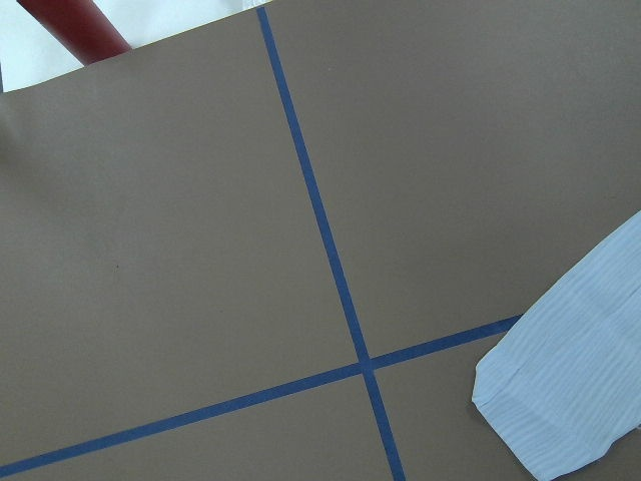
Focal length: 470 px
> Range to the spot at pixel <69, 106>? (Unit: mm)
517
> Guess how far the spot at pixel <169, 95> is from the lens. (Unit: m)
0.502
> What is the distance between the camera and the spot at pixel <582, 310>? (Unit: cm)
39.7
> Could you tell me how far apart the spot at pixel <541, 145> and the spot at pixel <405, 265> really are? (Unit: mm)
171
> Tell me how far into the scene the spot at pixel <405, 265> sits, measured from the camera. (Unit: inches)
16.8
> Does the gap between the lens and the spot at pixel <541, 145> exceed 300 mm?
Yep.
